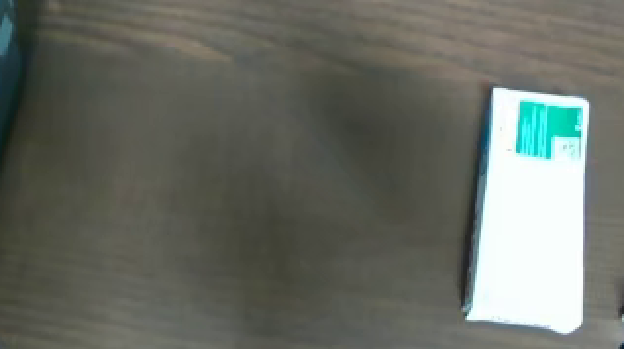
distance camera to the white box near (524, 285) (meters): 0.302
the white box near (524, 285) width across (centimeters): 5.1
